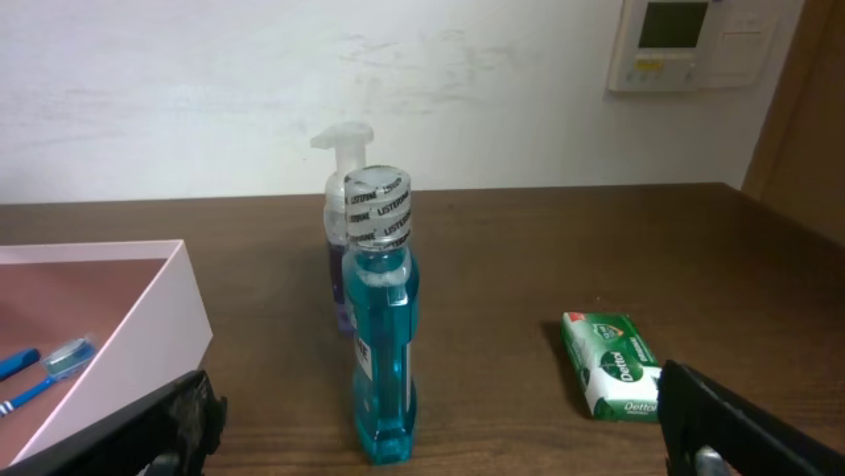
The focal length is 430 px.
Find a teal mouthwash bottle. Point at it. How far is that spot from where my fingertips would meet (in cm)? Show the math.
Where the fingertips would meet: at (417, 394), depth: about 9.5 cm
Teal mouthwash bottle: at (379, 263), depth: about 20.4 cm
Ahead = object depth - fingertip depth = 20.4 - 9.5 = 10.9 cm
Right of the fingertips: about -1.8 cm
Down from the fingertips: about -2.2 cm
Distance = sqrt(ahead^2 + right^2 + down^2) = sqrt(10.9^2 + (-1.8)^2 + (-2.2)^2) = 11.3 cm
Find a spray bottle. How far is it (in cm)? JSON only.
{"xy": [347, 138], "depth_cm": 58.4}
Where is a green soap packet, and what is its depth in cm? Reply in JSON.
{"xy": [617, 368], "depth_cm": 28.9}
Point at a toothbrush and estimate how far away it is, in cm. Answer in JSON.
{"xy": [66, 362], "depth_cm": 31.4}
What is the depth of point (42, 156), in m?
0.564
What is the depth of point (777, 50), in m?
0.603
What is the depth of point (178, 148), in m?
0.578
